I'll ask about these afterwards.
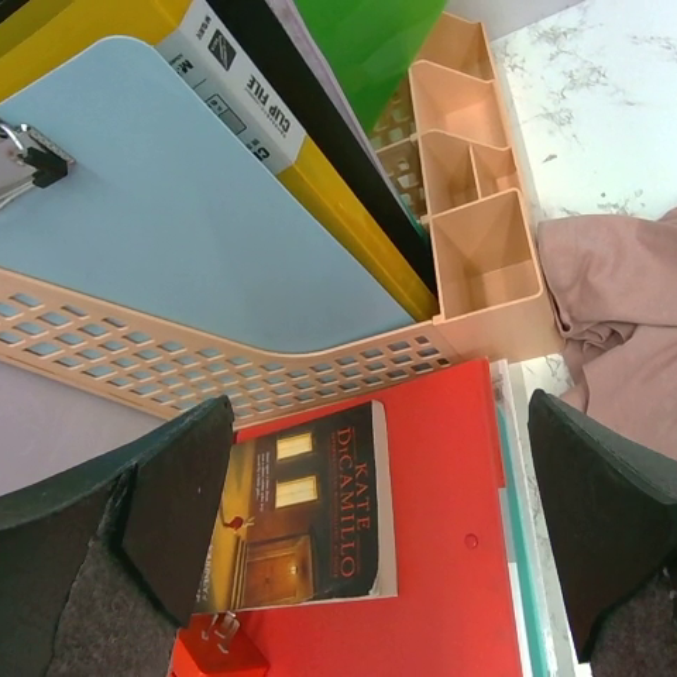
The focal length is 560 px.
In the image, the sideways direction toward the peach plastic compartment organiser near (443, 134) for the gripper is right.
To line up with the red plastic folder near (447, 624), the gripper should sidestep right.
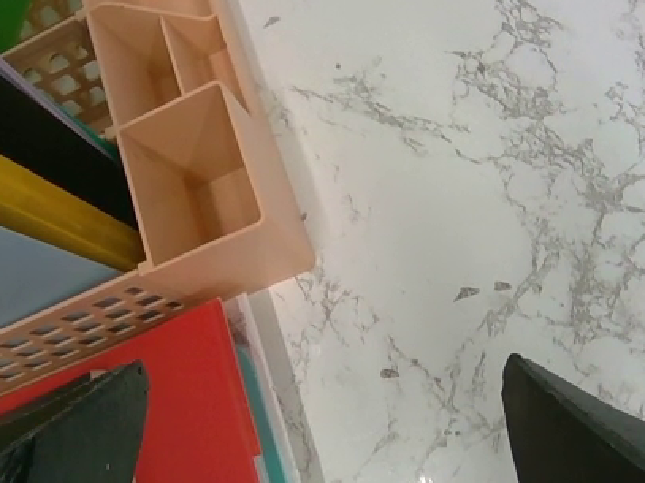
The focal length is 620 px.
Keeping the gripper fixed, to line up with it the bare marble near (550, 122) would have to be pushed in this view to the left.
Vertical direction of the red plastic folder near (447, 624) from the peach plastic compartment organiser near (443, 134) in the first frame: down
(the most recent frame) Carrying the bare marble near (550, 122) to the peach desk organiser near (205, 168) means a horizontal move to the left in the frame.
